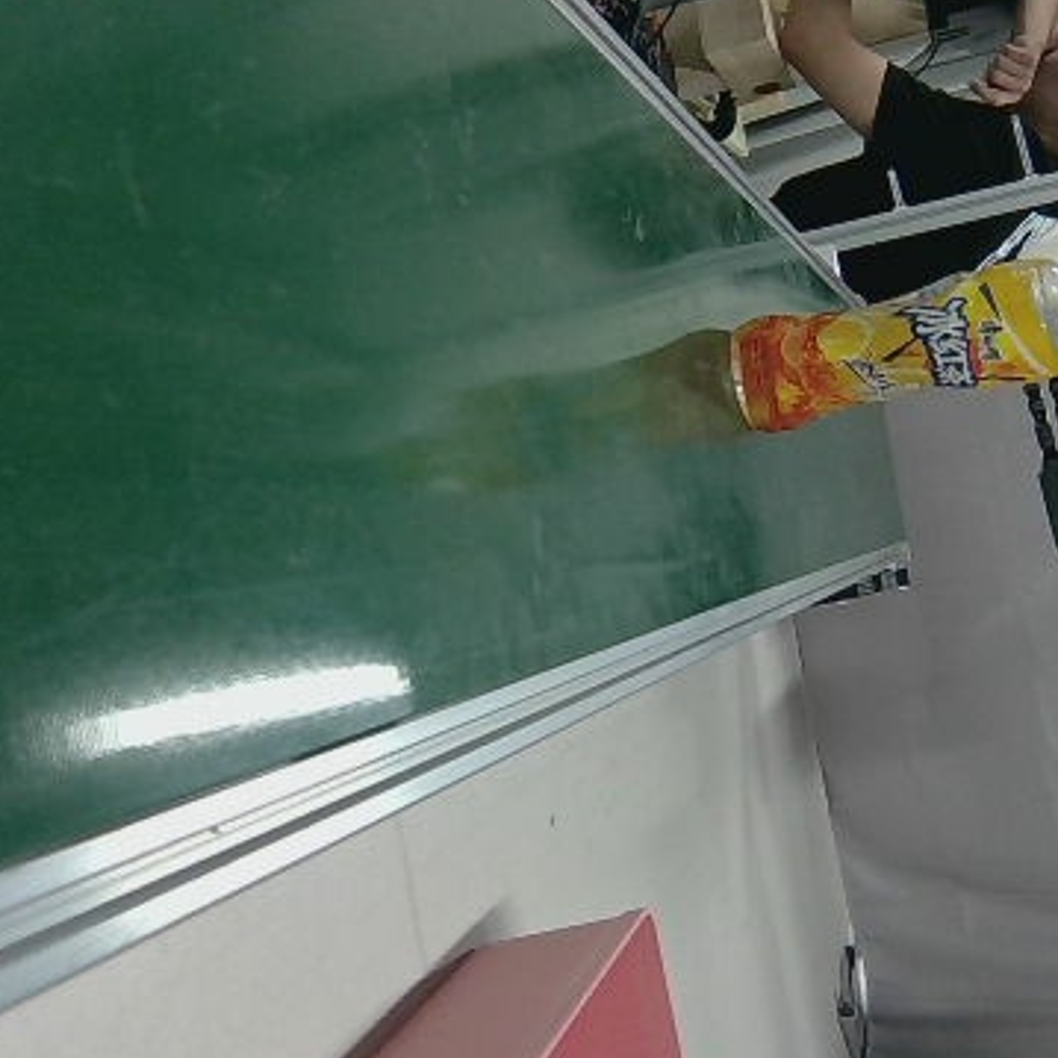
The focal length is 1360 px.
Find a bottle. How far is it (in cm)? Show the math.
Position in the image: (997, 325)
Edges: (927, 291), (946, 386)
Apparent size = √((946 - 927)² + (386 - 291)²) = 97 px
Actual size ≈ 5.6 cm
Depth = focal length · actual size / apparent size = 1360 · 5.6 / 97 = 78.5 cm
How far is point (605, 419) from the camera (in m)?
0.48
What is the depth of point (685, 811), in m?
1.18
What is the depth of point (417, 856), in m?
0.72
